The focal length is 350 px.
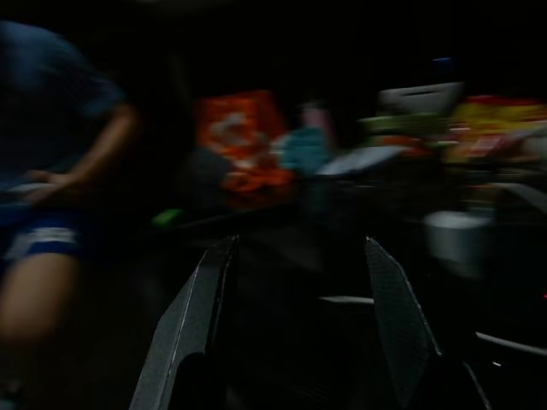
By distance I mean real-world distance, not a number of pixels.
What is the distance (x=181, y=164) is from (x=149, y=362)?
1.070m

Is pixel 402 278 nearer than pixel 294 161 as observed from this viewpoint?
Yes

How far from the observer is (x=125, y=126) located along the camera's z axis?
911 mm

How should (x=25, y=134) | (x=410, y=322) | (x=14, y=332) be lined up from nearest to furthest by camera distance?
(x=410, y=322) < (x=14, y=332) < (x=25, y=134)

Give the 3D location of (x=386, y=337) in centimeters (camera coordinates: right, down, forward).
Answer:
(2.8, 3.5, 8.7)

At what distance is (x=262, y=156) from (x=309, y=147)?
0.133 m

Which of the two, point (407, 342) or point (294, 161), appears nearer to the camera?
point (407, 342)

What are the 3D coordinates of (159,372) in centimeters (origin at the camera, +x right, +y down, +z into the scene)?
(-2.1, 3.2, 6.4)

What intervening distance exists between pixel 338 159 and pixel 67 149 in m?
0.702

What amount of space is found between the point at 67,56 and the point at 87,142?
0.690 ft

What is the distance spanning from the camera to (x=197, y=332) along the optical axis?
0.070 meters

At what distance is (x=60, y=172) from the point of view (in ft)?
2.837

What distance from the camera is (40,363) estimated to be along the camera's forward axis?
0.538m

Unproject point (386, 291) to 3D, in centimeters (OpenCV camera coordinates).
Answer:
(3.0, 2.5, 9.1)

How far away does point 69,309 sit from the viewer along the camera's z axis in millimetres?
591

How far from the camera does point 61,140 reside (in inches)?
34.64

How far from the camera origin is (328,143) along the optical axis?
0.978m

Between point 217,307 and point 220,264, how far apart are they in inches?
0.53

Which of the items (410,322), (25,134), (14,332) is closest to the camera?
(410,322)

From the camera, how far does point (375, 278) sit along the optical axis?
103 millimetres

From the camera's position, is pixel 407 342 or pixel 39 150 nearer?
pixel 407 342

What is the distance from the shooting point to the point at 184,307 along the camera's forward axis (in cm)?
7.6

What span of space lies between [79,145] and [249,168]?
0.442 meters
